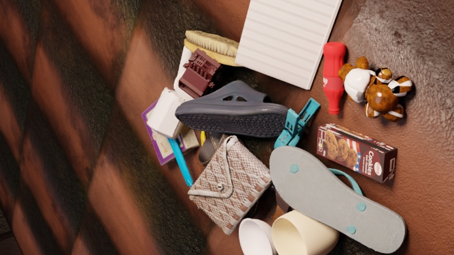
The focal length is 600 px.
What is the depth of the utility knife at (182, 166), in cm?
138.7
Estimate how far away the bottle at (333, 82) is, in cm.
98.8
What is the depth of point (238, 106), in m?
1.13
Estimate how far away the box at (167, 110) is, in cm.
133.8
